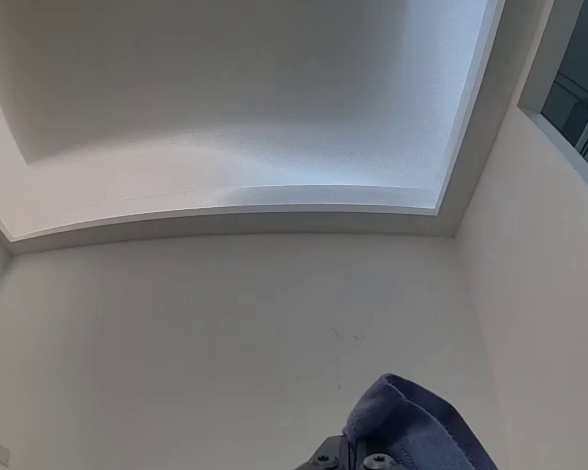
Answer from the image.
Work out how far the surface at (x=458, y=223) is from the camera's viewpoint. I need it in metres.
Seen from the camera, the surface at (x=458, y=223) lies at a depth of 1.510m.

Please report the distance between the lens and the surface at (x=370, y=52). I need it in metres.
The surface at (x=370, y=52) appears at a camera distance of 1.235m.

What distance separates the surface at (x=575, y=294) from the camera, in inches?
In camera coordinates, the surface at (x=575, y=294) has a depth of 24.2in.

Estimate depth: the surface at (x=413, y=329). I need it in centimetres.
From where the picture was taken, the surface at (x=413, y=329) is about 121.6cm away.

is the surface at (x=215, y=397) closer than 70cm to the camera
no

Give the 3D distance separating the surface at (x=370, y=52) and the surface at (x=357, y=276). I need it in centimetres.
The real-world distance between the surface at (x=370, y=52) and the surface at (x=357, y=276) is approximately 104.7cm.

